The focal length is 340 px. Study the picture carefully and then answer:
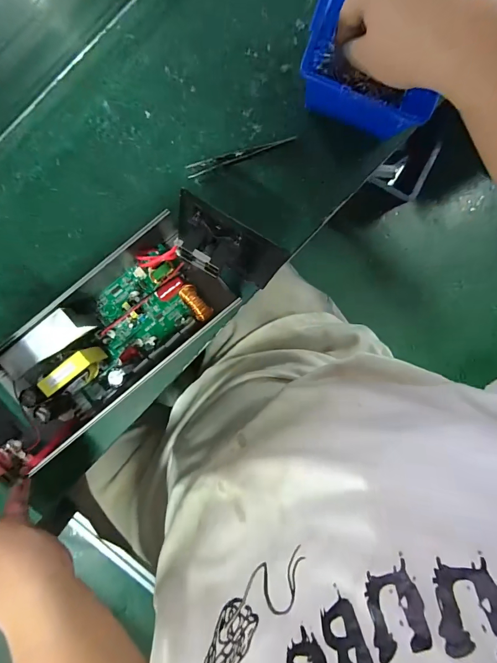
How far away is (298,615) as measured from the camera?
200mm

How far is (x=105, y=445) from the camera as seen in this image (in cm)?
35.6

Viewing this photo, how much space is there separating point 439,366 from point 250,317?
847mm

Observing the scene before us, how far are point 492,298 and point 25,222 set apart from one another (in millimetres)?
1060

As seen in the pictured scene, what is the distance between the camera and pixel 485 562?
161mm

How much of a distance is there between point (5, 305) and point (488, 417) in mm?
428

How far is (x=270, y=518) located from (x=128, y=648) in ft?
0.632

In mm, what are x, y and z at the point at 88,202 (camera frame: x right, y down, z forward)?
(-159, -128, 341)

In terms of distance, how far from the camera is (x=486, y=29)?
225 mm

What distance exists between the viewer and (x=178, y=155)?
1.137 ft

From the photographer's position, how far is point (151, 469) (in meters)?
0.489

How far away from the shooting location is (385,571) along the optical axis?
18.0 centimetres

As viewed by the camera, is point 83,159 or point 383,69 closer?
point 383,69

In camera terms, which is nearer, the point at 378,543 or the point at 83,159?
the point at 378,543

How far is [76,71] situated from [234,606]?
0.484m

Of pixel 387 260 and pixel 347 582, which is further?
pixel 387 260

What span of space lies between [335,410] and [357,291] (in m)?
1.021

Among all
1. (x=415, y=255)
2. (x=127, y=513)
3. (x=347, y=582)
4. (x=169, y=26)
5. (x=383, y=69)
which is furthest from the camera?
(x=415, y=255)

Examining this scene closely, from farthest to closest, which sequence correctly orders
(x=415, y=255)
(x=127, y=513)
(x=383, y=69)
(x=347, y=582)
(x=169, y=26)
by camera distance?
(x=415, y=255), (x=127, y=513), (x=169, y=26), (x=383, y=69), (x=347, y=582)

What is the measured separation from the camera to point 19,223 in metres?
0.343

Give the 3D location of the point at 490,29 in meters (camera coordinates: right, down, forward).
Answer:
(0.158, -0.198, 0.224)

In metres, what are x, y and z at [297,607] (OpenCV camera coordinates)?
(0.029, 0.165, 0.204)

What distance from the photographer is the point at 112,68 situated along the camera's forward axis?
1.111 feet
